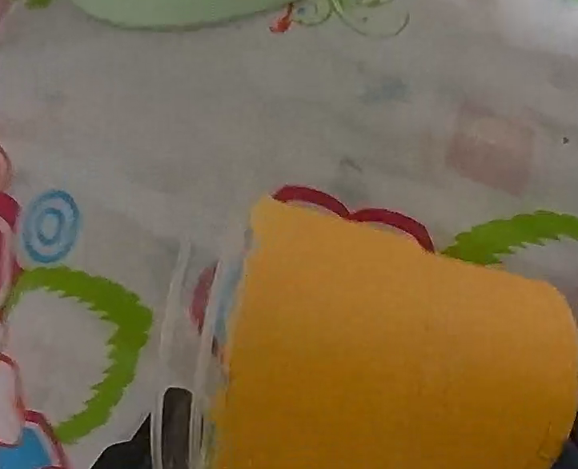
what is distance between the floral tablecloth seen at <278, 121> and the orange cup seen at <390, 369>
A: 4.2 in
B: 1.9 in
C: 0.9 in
A

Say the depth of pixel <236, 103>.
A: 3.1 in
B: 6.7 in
B

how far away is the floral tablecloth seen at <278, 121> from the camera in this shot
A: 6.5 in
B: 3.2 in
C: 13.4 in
A

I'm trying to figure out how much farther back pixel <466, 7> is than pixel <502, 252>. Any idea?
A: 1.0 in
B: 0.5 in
A

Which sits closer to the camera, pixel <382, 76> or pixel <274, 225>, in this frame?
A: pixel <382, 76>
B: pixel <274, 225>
B

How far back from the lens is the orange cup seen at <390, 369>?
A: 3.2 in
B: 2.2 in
A

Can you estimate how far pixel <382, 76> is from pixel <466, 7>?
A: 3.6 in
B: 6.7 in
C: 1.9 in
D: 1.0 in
C

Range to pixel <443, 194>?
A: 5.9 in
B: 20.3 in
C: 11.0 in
A

